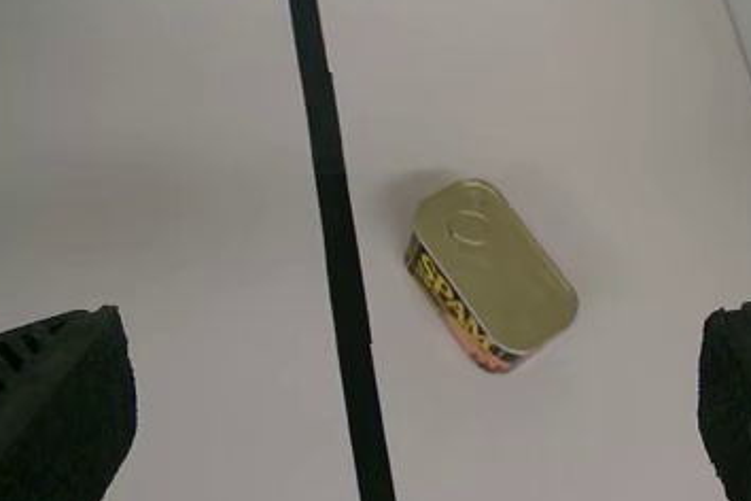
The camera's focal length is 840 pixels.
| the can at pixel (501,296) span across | 63 millimetres |
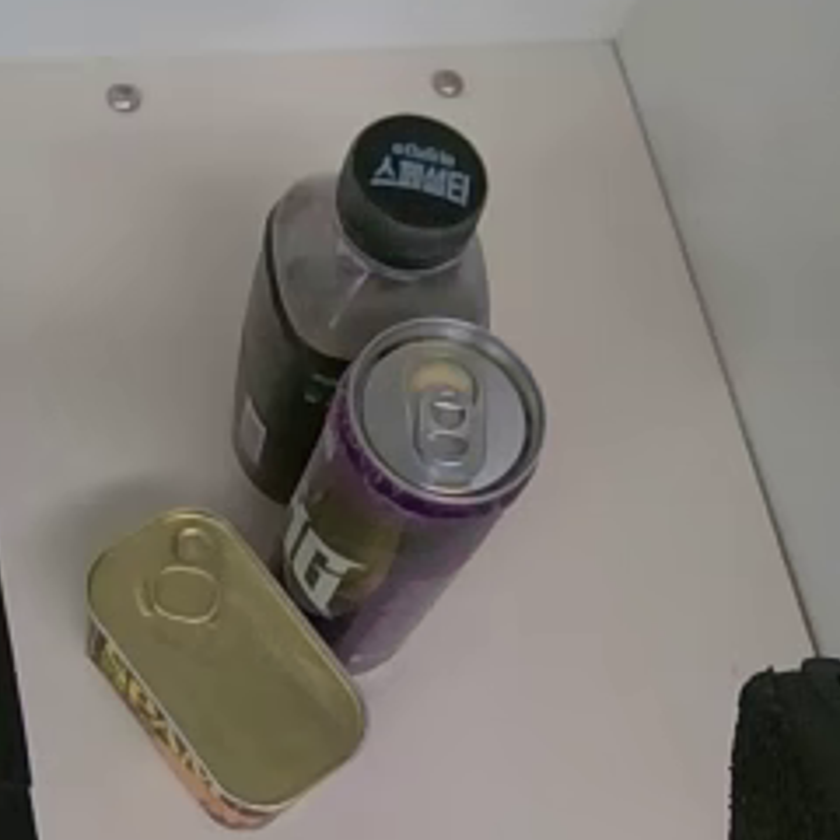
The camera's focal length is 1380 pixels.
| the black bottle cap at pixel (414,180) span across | 38 millimetres |
